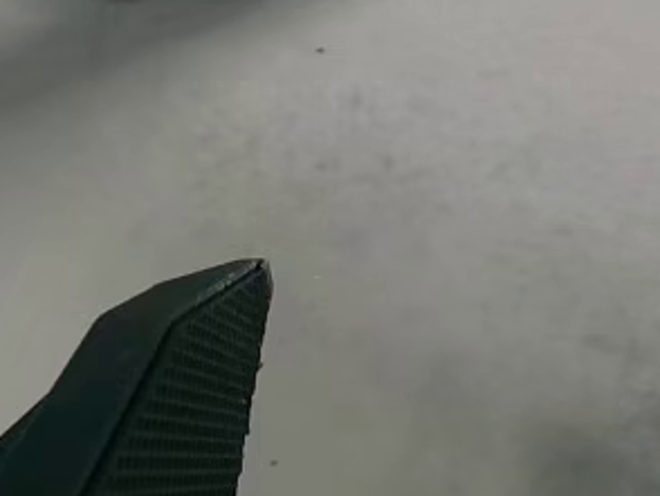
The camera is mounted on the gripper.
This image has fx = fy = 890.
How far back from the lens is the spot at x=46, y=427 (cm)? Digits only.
7.1
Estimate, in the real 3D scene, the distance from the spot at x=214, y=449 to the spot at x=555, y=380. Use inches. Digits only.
3.7
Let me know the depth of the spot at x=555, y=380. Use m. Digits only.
0.165
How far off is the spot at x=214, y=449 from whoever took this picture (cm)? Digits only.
8.7
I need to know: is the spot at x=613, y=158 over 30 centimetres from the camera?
Nope
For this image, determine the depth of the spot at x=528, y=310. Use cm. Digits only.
17.5
